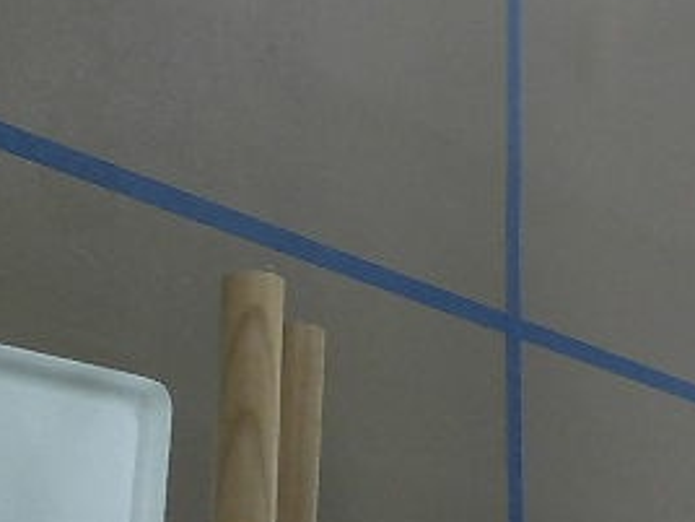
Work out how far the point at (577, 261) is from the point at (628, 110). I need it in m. ~0.117 metres
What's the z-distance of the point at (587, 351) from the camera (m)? ~0.634 metres
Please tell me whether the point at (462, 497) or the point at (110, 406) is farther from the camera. the point at (462, 497)
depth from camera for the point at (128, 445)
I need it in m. ~0.410 metres
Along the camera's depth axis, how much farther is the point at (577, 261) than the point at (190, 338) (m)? ~0.201 metres
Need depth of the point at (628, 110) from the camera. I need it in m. ~0.713 metres
